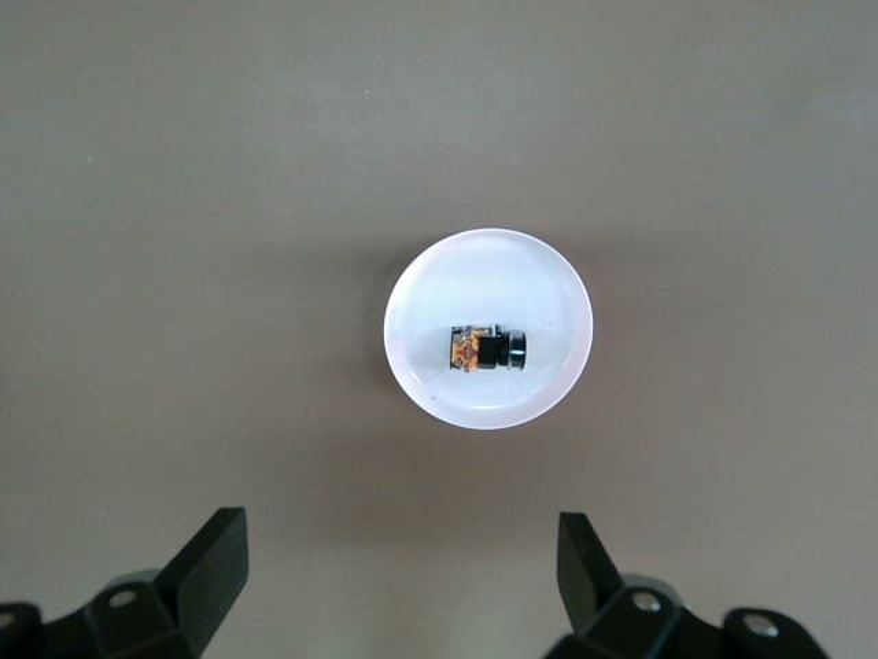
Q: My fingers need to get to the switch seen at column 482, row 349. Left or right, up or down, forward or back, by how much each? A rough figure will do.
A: right 48 mm; up 9 mm; forward 303 mm
